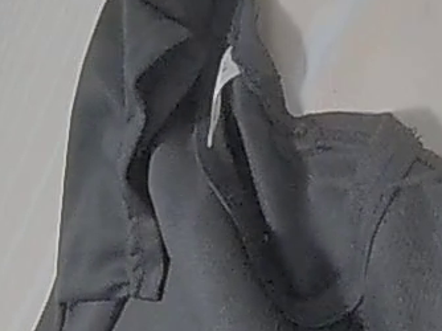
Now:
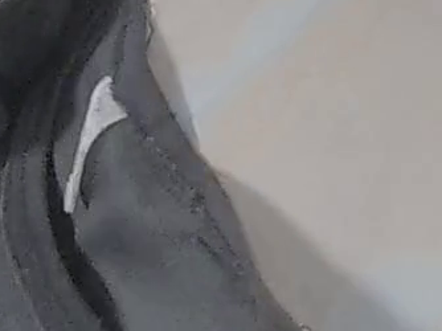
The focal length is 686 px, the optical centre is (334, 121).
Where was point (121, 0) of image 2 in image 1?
out of view
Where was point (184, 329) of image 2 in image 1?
[362, 168]
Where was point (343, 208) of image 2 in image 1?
out of view
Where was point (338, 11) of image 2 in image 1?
out of view
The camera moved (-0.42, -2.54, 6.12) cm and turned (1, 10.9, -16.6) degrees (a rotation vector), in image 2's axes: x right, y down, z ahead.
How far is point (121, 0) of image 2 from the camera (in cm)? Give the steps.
Same point in image 1: out of view, so can't triangulate
Depth ≈ 19.8 cm
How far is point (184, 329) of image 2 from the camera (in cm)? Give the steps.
Same point in image 1: (362, 168)
Lens distortion: too large to triangulate
Depth ≈ 12.1 cm
